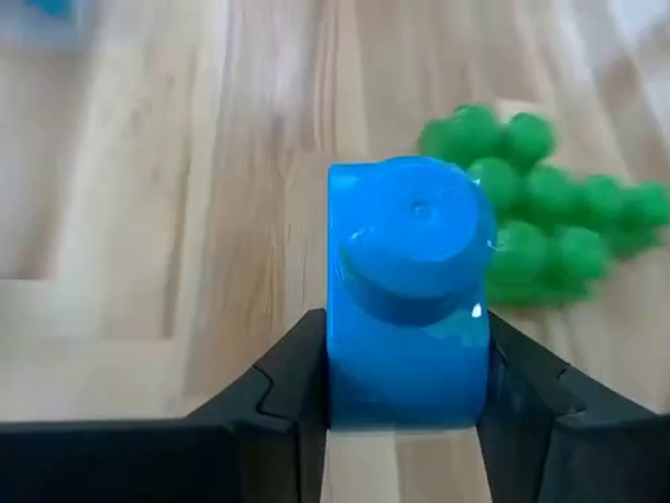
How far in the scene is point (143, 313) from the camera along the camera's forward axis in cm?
18.0

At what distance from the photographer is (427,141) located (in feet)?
0.767

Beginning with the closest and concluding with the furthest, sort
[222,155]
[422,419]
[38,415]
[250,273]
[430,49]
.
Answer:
[422,419] < [38,415] < [250,273] < [222,155] < [430,49]

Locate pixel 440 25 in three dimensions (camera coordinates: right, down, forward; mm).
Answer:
(70, -149, 296)

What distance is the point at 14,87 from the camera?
208mm

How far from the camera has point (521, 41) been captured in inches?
12.20

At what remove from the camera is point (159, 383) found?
0.561 ft

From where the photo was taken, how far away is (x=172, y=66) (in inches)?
9.16

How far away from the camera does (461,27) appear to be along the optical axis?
0.987 feet

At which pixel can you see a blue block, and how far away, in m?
(411, 285), 0.075 m

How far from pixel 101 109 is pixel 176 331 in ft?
0.367

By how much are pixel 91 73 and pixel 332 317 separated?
201 mm

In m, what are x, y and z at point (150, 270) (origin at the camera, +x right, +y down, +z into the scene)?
(-0.075, 0.008, 0.188)

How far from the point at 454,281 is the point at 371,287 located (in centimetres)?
1.4

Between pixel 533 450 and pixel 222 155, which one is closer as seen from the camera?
pixel 533 450

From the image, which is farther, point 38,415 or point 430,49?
point 430,49

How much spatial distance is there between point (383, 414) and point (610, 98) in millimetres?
320

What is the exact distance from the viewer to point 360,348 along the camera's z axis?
0.085m
